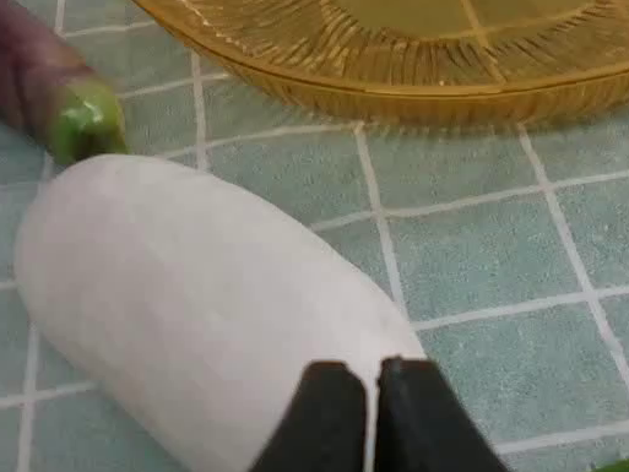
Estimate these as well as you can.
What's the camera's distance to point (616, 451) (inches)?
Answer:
9.7
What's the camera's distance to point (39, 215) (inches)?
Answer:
10.7
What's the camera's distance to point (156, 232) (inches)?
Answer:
9.7
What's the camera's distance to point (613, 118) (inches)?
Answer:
12.7
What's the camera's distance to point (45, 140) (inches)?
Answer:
12.7
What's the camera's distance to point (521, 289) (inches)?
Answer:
11.1
